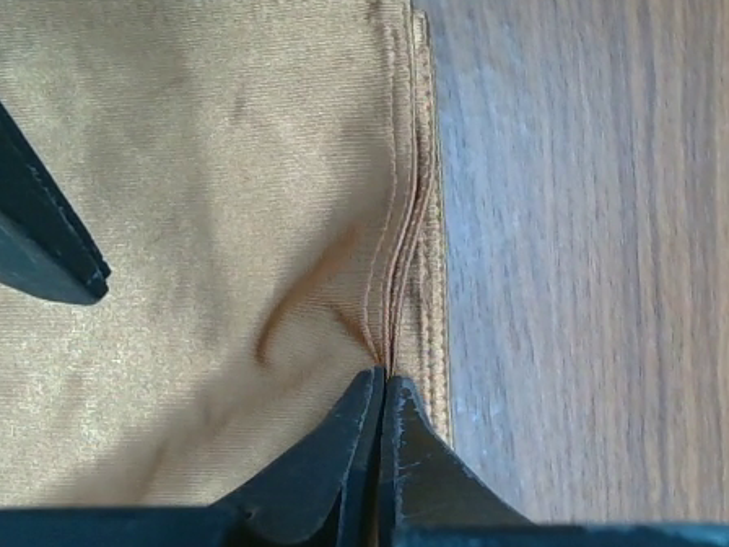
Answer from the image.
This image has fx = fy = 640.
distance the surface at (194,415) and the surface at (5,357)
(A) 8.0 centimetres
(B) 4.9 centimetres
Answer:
(B)
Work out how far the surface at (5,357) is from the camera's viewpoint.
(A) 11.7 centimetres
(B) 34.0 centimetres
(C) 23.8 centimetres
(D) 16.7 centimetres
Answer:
(D)
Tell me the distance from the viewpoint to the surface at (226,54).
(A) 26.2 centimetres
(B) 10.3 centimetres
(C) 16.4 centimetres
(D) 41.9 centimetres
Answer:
(C)
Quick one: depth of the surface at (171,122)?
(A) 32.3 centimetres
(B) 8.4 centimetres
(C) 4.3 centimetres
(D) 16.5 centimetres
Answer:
(D)
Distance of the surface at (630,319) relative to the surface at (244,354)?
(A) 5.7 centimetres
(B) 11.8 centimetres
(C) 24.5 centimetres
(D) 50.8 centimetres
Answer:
(B)
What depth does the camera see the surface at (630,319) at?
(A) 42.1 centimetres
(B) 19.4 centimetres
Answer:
(B)
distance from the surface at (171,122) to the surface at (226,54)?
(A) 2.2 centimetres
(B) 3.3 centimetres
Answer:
(A)
